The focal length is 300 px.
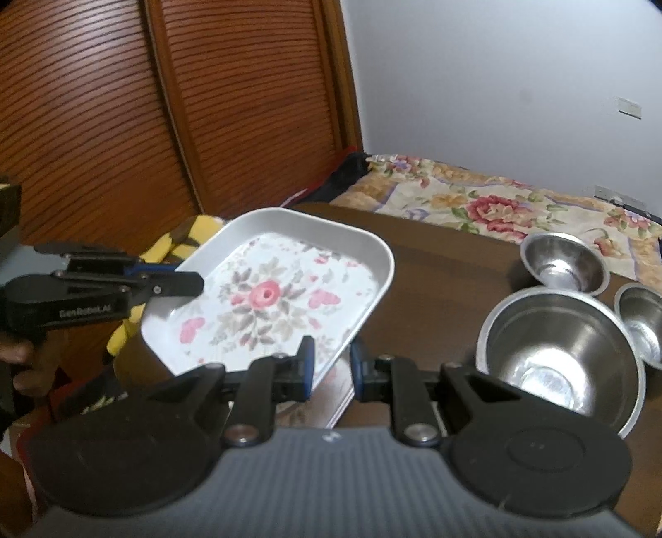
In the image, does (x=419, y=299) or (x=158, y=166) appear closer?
(x=419, y=299)

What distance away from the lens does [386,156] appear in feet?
4.533

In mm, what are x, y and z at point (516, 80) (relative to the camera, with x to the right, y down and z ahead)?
(1135, -1173, 1356)

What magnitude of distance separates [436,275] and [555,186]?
1.878 m

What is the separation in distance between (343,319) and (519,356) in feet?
0.690

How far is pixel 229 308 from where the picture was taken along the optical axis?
198 mm

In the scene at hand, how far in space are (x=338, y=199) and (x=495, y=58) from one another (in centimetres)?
144.9

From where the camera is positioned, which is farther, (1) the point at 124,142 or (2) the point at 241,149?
(2) the point at 241,149

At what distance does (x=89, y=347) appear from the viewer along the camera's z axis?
0.661 metres

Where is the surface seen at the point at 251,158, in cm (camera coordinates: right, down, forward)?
(-27.6, -38.3, 97.4)

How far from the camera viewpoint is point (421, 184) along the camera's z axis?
121.4 centimetres

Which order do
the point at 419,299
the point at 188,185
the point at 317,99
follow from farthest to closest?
the point at 317,99, the point at 188,185, the point at 419,299

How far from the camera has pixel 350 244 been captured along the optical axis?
0.201 metres

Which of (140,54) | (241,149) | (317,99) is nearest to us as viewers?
(140,54)

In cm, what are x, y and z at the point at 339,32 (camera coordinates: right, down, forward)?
(4.6, -171.1, 171.7)

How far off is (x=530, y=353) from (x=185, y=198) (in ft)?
3.066

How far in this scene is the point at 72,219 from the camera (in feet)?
1.864

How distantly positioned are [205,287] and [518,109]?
80.98 inches

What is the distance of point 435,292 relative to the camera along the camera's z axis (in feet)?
1.196

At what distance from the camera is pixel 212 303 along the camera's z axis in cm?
20.4

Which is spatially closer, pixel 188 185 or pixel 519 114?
pixel 188 185

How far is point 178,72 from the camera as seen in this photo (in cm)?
65.0

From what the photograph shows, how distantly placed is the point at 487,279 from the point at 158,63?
36.07 inches
